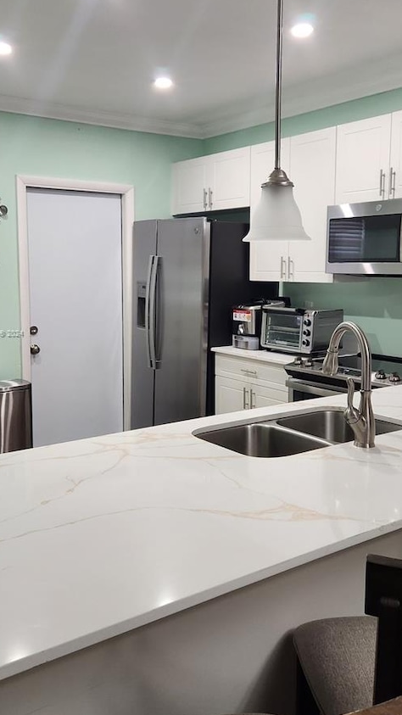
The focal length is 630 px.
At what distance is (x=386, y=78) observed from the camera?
359 cm

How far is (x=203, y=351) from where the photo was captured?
14.0 ft

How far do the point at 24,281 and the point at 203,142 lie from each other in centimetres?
199

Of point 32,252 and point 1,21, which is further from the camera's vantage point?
point 32,252

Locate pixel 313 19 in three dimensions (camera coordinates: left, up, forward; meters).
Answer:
(-0.52, 1.55, 2.83)

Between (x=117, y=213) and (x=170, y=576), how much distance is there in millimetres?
4086

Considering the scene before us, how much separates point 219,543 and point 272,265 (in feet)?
10.3

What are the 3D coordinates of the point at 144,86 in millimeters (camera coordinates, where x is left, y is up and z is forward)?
(354, 1704, 3868)

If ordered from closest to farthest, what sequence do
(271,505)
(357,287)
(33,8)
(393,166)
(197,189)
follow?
(271,505) < (33,8) < (393,166) < (357,287) < (197,189)

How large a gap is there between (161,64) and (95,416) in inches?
104

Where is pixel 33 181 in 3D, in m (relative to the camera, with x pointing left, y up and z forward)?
(1.17, 1.23, 4.30)

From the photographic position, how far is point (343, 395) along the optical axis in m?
2.76

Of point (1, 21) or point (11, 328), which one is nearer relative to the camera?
point (1, 21)

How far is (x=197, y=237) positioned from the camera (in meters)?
4.18

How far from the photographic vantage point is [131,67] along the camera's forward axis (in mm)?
3491

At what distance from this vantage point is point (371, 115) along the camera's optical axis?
3.78m

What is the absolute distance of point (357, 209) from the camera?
3449mm

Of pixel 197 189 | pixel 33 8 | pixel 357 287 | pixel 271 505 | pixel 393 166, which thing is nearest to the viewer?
pixel 271 505

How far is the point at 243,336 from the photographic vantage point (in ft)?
13.9

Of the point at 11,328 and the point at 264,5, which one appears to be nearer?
the point at 264,5

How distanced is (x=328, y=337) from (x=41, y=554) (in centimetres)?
293

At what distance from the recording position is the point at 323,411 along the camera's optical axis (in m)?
2.45

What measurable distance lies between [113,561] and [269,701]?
1.66 feet
